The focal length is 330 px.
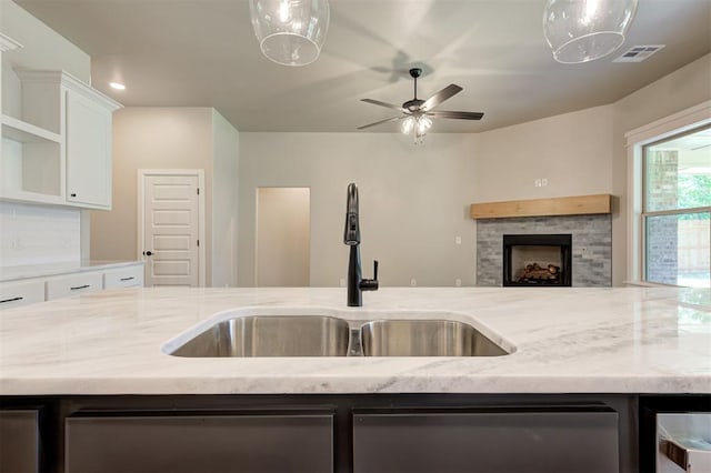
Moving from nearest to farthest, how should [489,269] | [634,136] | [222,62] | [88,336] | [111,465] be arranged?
1. [111,465]
2. [88,336]
3. [222,62]
4. [634,136]
5. [489,269]

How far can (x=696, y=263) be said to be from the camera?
10.7 ft

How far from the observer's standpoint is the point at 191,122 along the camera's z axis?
4.45 meters

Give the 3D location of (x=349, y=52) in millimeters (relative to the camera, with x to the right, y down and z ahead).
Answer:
(-57, -1722, 3117)

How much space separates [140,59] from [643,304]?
4.23m

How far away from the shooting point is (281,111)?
15.2 ft

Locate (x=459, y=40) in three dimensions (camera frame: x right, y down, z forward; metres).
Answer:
(0.91, -1.72, 2.93)

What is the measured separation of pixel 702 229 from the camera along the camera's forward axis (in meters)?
3.20

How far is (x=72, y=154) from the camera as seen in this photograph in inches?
106

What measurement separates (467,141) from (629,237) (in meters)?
2.67

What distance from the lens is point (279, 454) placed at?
22.3 inches

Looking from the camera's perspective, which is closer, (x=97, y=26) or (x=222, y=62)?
(x=97, y=26)

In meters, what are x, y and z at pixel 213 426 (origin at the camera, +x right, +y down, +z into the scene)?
(-0.24, 0.32, 0.56)

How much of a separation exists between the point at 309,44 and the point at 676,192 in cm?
421

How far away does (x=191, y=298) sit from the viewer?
130 centimetres

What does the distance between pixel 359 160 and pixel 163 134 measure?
2.89m

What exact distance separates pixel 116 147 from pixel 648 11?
5685mm

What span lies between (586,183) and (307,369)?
17.1 feet

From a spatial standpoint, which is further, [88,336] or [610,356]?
[88,336]

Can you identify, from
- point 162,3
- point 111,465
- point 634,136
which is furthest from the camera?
point 634,136

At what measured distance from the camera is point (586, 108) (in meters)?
4.49

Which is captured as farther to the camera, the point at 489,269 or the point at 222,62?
the point at 489,269

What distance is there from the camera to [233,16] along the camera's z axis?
2.62 meters
